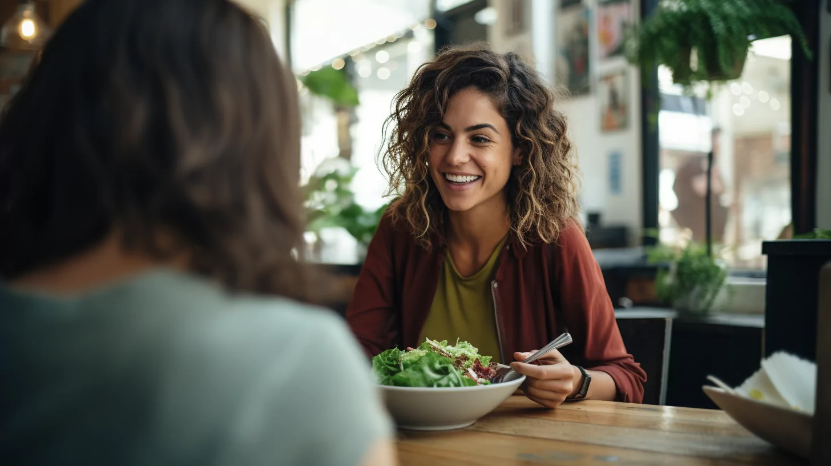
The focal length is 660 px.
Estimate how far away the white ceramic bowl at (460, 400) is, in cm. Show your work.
Edges: (378, 388), (524, 378)
Real size: about 23.1 cm
Size in pixels = sqrt((524 - 378)^2 + (388 - 378)^2) = 146 px
Depth = focal length * real size / size in pixels = 660 * 23.1 / 146 = 104.4 cm
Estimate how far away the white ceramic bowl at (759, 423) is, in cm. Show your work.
Edges: (702, 390), (812, 426)
Real size: about 15.6 cm
Size in pixels = sqrt((812 - 702)^2 + (426 - 390)^2) = 116 px
Depth = focal length * real size / size in pixels = 660 * 15.6 / 116 = 88.8 cm
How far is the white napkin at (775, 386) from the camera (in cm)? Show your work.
Edges: (734, 388), (814, 410)
Real size: about 11.3 cm
Size in pixels = sqrt((814 - 734)^2 + (410 - 388)^2) = 83 px
Depth = focal length * real size / size in pixels = 660 * 11.3 / 83 = 89.9 cm
